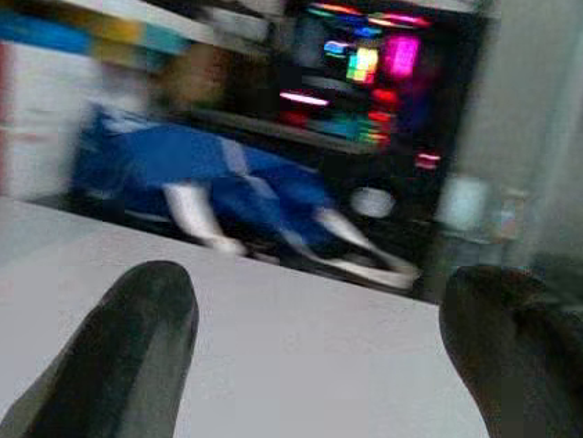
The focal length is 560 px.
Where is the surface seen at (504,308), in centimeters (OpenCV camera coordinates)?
(3.1, 1.3, 8.2)

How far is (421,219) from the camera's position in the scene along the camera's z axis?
974 millimetres

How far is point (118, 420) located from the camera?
6.0cm

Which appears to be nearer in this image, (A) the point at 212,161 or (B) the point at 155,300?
(B) the point at 155,300

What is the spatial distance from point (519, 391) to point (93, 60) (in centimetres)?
90.5

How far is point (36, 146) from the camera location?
0.800 meters

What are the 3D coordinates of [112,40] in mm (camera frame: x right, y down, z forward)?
(-274, -272, 866)

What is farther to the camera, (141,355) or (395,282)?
(395,282)

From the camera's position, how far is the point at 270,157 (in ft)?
2.645

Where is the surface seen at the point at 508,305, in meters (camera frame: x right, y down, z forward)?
(0.032, 0.013, 0.082)

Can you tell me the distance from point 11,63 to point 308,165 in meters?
0.465

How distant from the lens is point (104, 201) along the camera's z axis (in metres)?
0.825

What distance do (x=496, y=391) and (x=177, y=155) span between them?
2.413 feet

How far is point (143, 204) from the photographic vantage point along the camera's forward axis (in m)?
0.793

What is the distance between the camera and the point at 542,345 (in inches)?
2.88

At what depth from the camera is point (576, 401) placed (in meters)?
0.066

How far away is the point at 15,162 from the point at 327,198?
443 millimetres

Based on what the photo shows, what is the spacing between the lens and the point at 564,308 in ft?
0.251

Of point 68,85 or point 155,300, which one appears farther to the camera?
point 68,85

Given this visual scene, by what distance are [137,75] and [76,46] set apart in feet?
0.513

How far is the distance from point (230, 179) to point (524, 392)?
727mm
